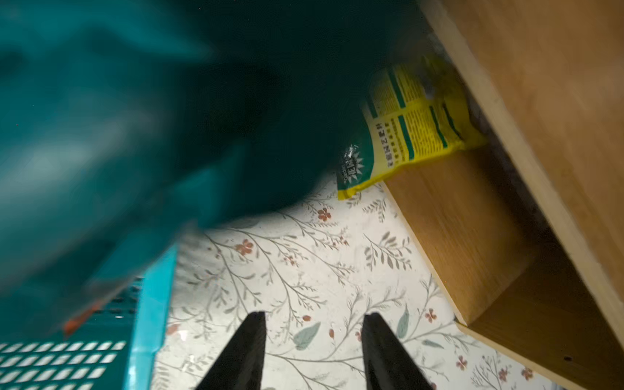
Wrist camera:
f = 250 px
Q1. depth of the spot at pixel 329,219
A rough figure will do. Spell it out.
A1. Two hundred seventy-six millimetres.

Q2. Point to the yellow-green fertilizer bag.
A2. 412,129

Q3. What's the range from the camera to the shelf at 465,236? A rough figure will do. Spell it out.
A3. Two hundred eighty-three millimetres.

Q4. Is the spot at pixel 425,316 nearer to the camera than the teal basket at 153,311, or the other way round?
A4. The teal basket at 153,311.

